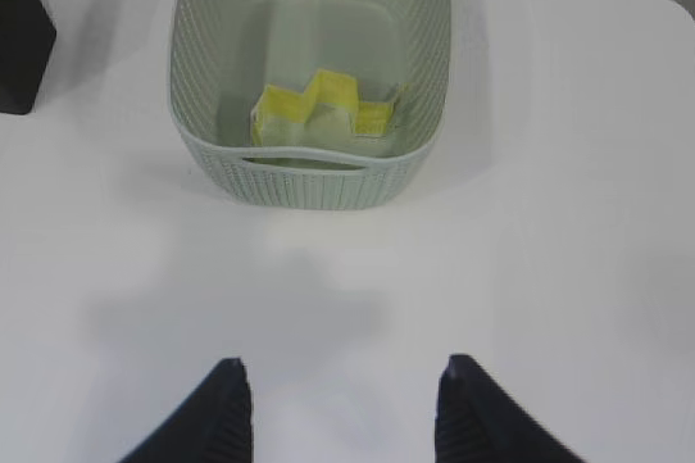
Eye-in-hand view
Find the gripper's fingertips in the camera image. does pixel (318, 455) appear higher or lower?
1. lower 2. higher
1.
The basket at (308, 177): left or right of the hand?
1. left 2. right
1.
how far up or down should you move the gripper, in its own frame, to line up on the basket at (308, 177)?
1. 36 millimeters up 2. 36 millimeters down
2.
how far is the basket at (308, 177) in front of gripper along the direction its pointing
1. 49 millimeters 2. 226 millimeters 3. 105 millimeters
2.
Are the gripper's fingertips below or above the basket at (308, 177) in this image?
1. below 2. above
1.
